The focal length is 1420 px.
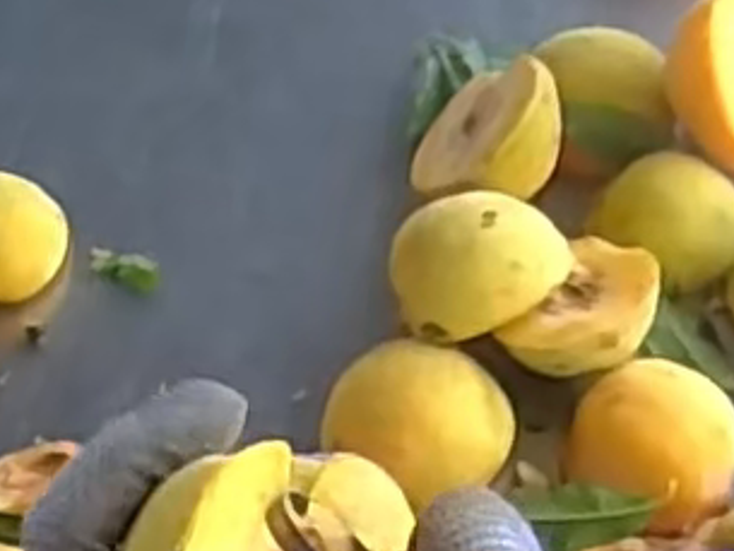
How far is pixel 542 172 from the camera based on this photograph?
1.780 ft

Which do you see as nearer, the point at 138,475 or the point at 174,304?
the point at 138,475

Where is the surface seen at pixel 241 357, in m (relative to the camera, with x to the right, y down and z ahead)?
(-0.047, 0.031, 0.535)

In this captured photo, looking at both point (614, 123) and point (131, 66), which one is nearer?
point (614, 123)

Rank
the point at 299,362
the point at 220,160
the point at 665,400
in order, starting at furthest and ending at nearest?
the point at 220,160
the point at 299,362
the point at 665,400

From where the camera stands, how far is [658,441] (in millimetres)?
469

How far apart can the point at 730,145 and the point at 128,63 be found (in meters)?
0.27

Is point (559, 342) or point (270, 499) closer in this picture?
point (270, 499)

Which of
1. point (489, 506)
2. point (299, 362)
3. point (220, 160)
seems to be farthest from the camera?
point (220, 160)

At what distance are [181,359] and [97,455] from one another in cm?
24.9

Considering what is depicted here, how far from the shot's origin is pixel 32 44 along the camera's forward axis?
653mm

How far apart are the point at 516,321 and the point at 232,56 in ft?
0.70

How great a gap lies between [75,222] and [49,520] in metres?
0.30

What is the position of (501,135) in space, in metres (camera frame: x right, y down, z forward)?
(0.049, -0.051, 0.522)

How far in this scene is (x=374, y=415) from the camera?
1.574 ft

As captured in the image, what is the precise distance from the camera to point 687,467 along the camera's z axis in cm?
46.8

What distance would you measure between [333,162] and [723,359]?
0.576 ft

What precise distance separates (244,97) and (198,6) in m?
0.07

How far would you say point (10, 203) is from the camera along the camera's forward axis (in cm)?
55.8

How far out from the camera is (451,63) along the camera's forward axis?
0.60 m

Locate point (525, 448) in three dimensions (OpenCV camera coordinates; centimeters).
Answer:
(5.6, 6.1, 50.4)

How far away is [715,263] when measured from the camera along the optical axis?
1.742ft

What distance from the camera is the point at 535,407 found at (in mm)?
503
